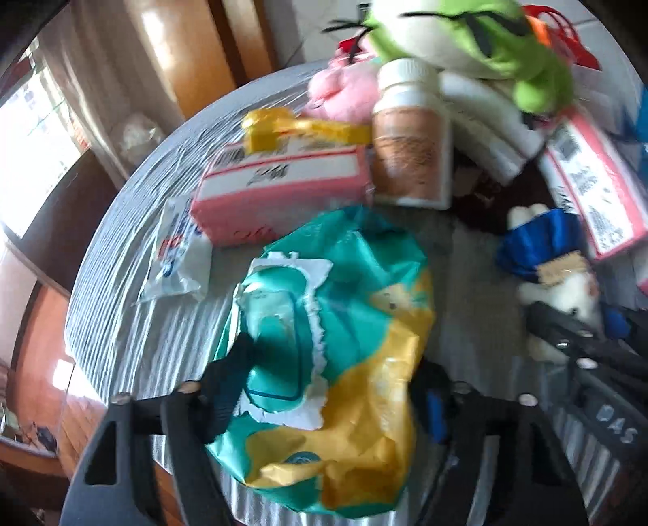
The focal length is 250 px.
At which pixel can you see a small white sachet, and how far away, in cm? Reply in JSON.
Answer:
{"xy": [177, 254], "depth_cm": 17.4}

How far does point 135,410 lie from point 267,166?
0.153 meters

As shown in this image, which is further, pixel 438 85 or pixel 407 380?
pixel 438 85

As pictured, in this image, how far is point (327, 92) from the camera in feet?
0.581

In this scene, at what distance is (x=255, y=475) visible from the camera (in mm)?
76

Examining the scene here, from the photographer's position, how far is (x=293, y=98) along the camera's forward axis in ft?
1.142

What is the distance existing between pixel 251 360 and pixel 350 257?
0.199 ft

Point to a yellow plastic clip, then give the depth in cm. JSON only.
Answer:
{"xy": [295, 129], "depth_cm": 15.8}

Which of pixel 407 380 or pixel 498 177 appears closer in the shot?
pixel 407 380

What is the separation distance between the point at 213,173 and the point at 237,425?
6.36 inches

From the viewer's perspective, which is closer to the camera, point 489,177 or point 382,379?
point 382,379

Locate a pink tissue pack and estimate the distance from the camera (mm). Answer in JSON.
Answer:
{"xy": [280, 194], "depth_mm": 141}

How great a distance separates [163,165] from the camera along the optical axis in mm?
306

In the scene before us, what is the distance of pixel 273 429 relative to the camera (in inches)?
3.61

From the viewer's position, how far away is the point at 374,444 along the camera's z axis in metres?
0.079

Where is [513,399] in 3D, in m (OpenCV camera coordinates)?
(0.110, 0.074, 0.097)

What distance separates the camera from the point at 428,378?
0.261 ft

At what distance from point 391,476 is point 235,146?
229 millimetres

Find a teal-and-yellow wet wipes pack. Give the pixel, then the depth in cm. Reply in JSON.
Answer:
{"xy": [335, 323], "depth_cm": 9.3}

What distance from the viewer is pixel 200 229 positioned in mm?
181

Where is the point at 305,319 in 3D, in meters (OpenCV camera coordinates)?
(-0.006, 0.019, 0.095)
